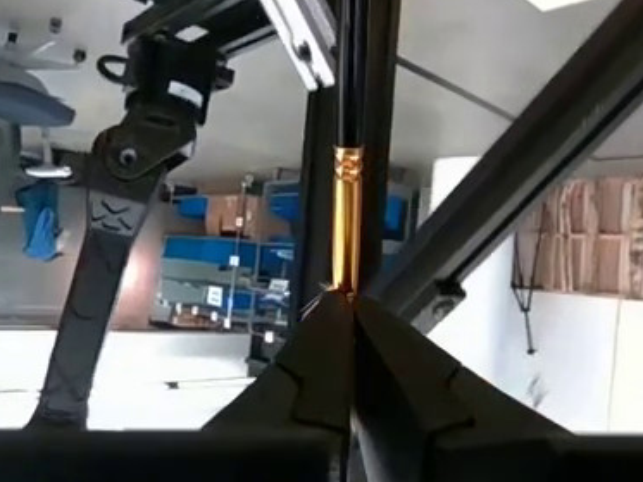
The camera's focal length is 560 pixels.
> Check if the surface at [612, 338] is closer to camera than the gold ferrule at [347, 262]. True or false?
false
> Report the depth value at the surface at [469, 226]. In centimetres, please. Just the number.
20.1
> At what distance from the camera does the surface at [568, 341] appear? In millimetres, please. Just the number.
4083
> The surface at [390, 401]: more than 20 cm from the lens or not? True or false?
false
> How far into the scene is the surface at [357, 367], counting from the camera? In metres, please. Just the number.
0.088
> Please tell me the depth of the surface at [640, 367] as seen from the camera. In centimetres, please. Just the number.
361.5
